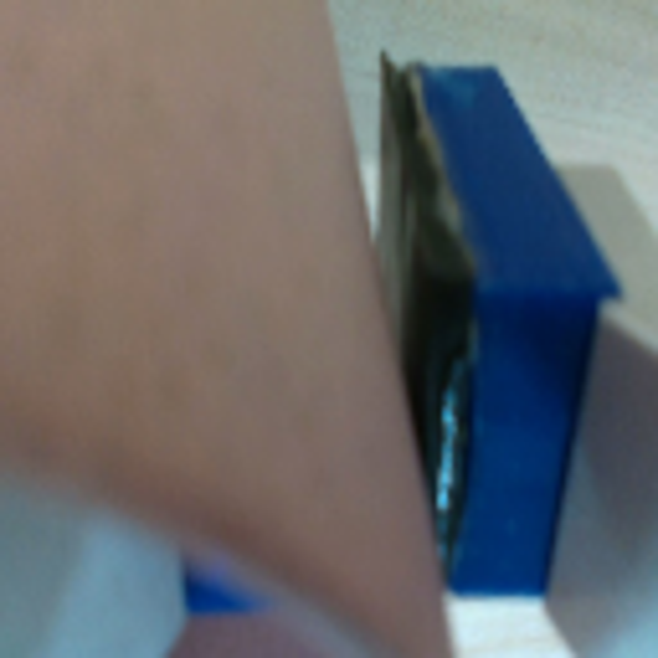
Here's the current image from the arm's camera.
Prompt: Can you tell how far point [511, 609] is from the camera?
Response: around 0.306 meters

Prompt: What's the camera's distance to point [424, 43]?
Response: around 0.135 meters

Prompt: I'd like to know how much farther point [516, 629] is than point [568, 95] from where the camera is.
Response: around 0.170 meters

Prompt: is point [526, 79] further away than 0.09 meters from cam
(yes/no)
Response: yes

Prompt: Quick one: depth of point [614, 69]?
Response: around 0.151 meters

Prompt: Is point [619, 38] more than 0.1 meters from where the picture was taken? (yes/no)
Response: yes

